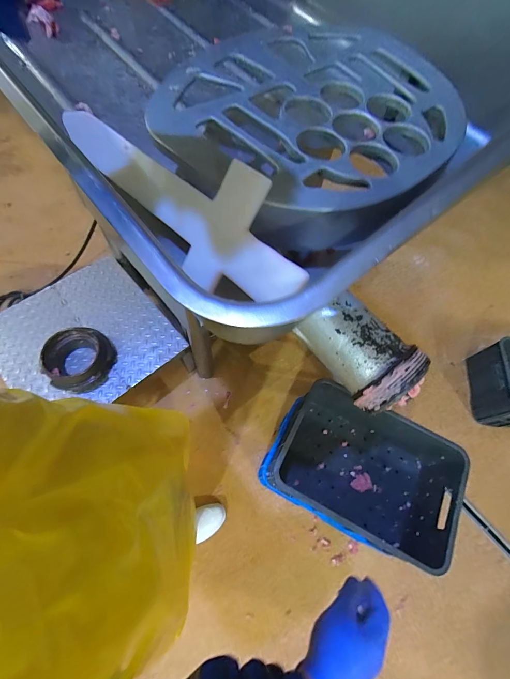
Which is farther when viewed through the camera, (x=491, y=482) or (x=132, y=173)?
(x=491, y=482)

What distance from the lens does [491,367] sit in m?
1.416

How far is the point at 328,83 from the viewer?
1.447 ft

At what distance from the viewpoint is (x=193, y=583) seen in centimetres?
112.3

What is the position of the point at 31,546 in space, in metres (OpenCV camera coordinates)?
(-0.139, 0.128, 0.194)

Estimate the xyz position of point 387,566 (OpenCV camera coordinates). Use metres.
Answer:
(0.507, 0.872, 1.200)

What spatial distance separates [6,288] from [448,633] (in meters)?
2.436

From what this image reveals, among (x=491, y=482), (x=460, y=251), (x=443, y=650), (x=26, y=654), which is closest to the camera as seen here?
(x=26, y=654)

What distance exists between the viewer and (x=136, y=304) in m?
1.319

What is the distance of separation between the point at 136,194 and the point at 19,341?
1157 mm

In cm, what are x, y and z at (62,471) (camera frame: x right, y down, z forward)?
(-16.0, 11.0, 26.0)

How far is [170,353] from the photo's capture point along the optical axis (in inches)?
48.89

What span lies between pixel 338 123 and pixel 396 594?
4.905ft

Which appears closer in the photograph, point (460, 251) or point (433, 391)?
point (433, 391)

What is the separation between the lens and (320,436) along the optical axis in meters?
1.152

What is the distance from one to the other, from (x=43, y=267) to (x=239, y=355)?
1.145 meters

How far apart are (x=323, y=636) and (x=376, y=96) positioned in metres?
0.689

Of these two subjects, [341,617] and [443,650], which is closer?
[341,617]

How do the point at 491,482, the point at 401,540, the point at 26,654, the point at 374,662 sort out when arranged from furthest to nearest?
1. the point at 491,482
2. the point at 401,540
3. the point at 374,662
4. the point at 26,654

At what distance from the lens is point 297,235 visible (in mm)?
370

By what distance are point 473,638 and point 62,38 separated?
207.0 centimetres

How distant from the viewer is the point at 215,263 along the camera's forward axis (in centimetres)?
35.3

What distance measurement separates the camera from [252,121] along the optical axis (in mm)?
408
